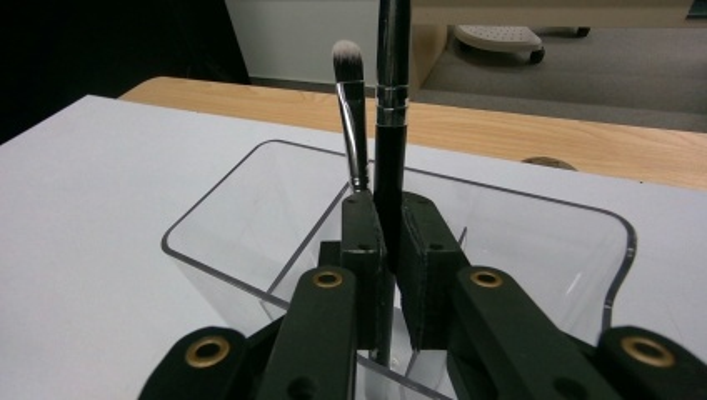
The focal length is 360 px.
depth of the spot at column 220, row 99 I'd say 453 mm.
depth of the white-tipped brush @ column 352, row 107 I'd say 101 mm.
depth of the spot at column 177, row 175 I'd say 316 mm.
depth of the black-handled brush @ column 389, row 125 I'd say 90 mm.
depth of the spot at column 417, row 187 I'd say 129 mm.
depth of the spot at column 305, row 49 I'd say 1468 mm.
